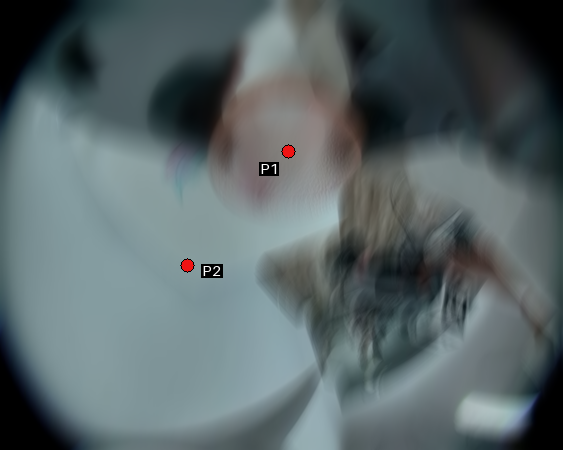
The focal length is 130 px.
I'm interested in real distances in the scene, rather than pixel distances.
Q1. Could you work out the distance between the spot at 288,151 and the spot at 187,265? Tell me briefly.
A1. Roughly 0.478 metres.

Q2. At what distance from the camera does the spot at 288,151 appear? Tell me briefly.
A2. I'd say 0.080 metres.

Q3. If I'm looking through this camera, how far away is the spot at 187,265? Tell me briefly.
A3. 0.379 metres from the camera.

